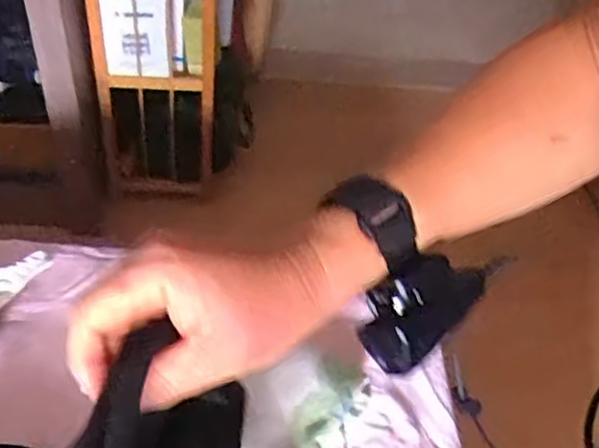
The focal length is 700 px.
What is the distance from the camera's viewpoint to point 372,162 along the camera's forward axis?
1.97 metres

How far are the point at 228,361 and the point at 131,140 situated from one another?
1.27 metres

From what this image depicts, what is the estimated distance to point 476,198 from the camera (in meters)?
0.38

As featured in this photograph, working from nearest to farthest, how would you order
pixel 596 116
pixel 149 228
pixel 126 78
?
1. pixel 596 116
2. pixel 126 78
3. pixel 149 228

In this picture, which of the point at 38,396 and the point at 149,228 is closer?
the point at 38,396

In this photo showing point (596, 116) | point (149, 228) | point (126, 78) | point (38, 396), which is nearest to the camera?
point (596, 116)

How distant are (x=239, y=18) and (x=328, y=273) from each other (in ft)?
4.79

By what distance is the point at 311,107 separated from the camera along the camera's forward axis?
186.9 centimetres

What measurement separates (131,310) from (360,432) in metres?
0.45

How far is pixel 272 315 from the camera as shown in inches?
12.30

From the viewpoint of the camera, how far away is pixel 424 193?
36.9 centimetres

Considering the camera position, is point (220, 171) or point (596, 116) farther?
point (220, 171)

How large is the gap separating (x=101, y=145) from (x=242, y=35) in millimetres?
488

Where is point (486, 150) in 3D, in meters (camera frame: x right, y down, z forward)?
(0.095, -0.037, 0.371)

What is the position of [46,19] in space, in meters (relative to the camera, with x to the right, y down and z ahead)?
(-0.432, -0.346, 1.183)

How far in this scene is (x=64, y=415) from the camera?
0.67 m

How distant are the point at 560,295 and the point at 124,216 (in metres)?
0.94

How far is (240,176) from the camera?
1731mm

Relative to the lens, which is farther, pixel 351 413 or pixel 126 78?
pixel 126 78

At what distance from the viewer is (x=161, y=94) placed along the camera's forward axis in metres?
1.43

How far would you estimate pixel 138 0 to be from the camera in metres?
1.24

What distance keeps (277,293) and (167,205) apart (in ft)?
4.32

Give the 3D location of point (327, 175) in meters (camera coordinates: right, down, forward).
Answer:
(0.071, -0.126, 1.890)
